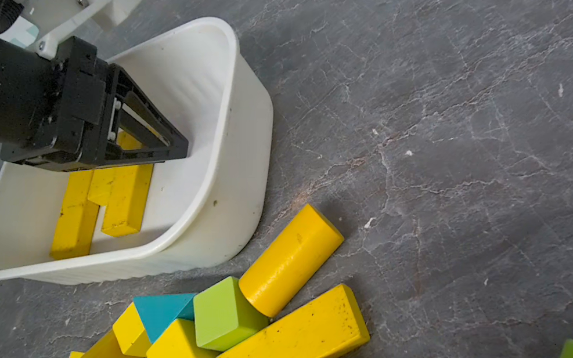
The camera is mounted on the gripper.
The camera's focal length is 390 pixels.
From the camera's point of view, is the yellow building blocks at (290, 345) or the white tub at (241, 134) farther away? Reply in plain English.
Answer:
The farther one is the white tub.
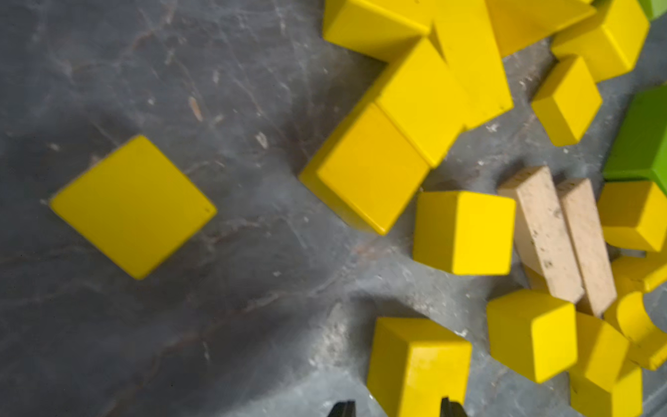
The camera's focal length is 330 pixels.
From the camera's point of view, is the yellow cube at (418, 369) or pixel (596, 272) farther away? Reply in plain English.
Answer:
The farther one is pixel (596, 272).
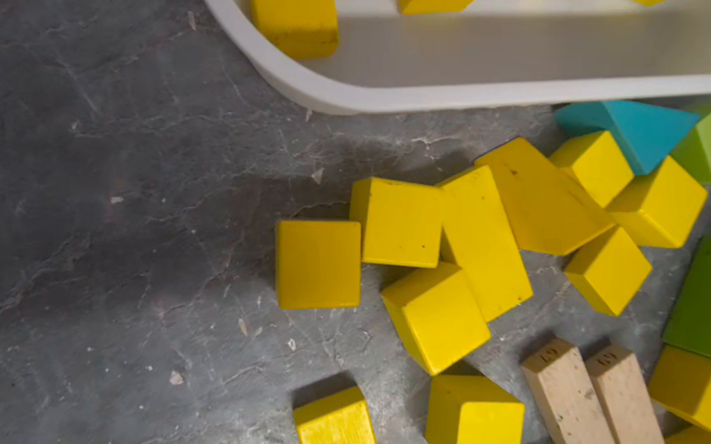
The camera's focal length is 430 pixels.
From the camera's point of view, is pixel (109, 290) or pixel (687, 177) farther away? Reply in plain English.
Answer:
The farther one is pixel (687, 177).
